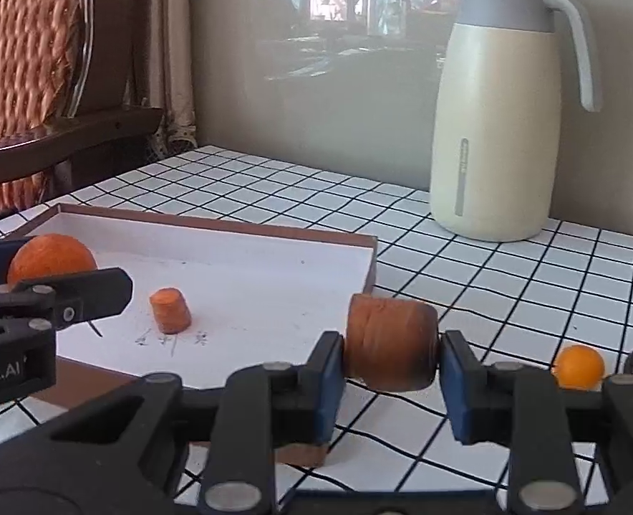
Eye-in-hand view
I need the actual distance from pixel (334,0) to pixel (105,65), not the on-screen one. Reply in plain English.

Between pixel (334,0) and pixel (105,65), the distance is 15.2 in.

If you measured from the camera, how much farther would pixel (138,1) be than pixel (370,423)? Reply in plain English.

The depth of pixel (138,1) exceeds that of pixel (370,423) by 18.9 in.

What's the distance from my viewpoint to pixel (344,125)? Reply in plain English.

Pixel (344,125) lies at roughly 29.3 in from the camera.

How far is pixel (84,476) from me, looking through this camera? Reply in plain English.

The distance between the camera and pixel (84,476) comes out to 2.4 in.

